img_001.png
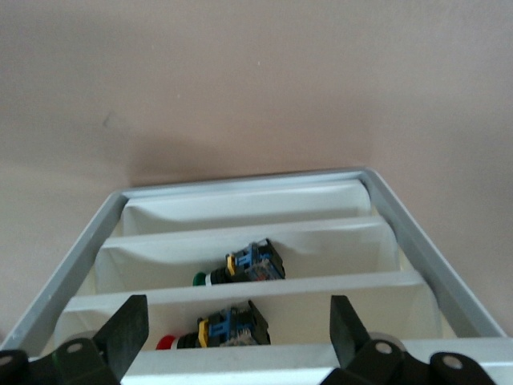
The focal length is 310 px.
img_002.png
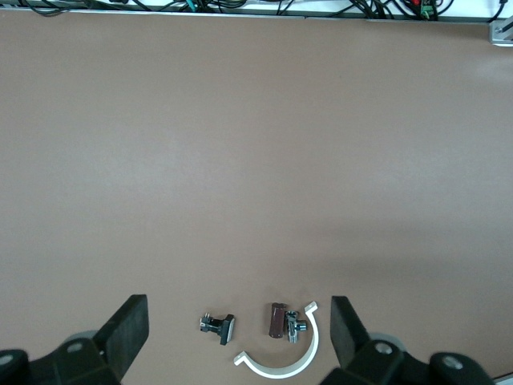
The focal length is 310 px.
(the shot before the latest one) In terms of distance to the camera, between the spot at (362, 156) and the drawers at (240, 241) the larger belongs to the spot at (362, 156).
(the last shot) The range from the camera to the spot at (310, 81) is 24.6 in.
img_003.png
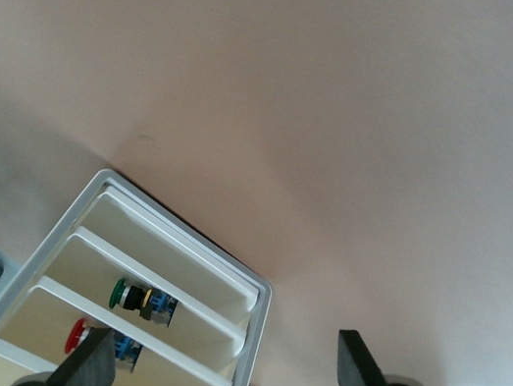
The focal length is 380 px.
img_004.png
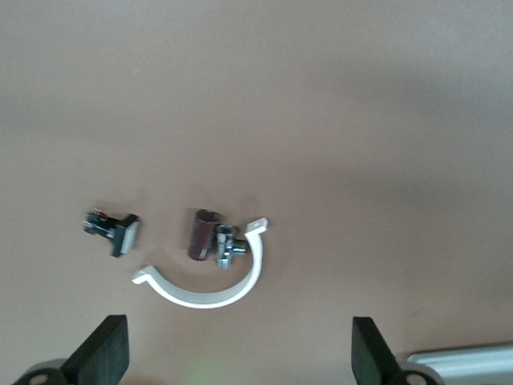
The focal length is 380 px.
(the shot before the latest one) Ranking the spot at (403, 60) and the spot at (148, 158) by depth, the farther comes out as the spot at (148, 158).
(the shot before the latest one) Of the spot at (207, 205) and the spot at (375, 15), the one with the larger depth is the spot at (207, 205).
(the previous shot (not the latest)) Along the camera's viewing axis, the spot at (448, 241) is 15.6 in out.
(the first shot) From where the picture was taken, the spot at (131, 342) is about 5.2 in away.
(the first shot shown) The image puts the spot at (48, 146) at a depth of 12.7 in.
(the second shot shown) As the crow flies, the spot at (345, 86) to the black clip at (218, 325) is 21.3 in.
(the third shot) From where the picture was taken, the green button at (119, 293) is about 17.6 in away.
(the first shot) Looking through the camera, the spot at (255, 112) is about 12.0 in away.
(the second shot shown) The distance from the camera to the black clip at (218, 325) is 24.0 in.
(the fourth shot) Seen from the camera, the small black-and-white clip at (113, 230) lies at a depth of 19.1 in.
